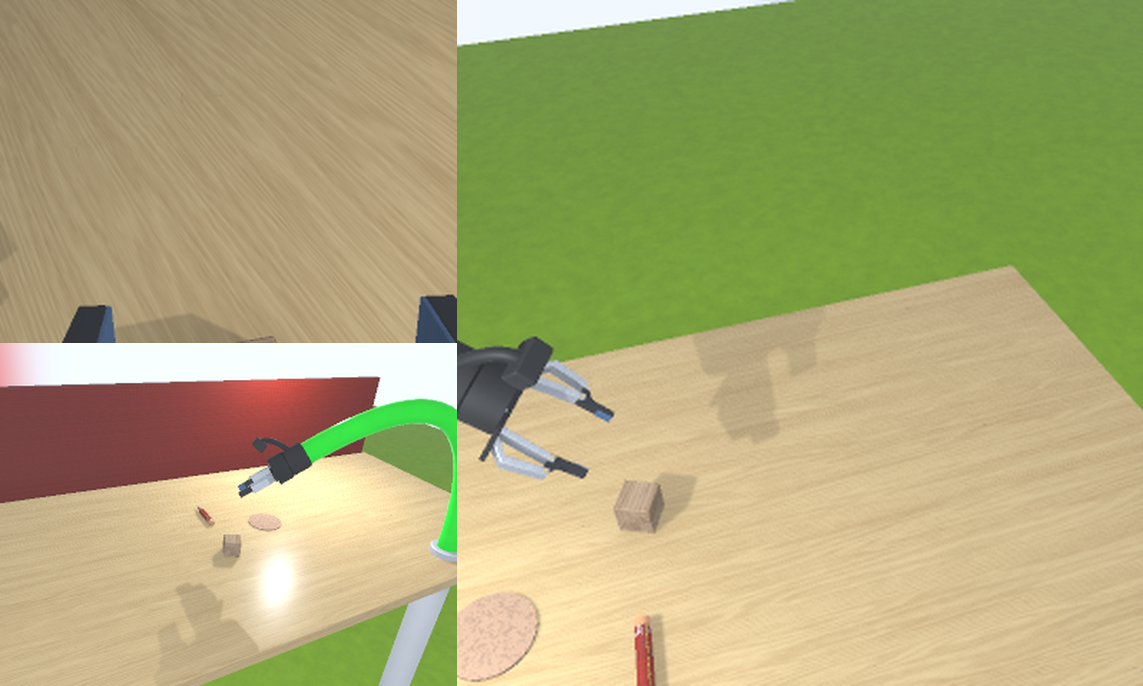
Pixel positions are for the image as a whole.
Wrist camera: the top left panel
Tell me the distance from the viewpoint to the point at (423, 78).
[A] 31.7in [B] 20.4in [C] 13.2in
[C] 13.2in
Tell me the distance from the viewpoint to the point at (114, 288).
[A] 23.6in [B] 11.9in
[B] 11.9in
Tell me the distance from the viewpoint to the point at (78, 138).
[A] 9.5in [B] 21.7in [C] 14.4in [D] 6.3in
[C] 14.4in
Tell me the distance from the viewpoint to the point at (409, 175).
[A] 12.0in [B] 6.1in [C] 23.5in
[A] 12.0in
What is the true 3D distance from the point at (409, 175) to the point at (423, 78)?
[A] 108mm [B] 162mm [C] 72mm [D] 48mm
[C] 72mm
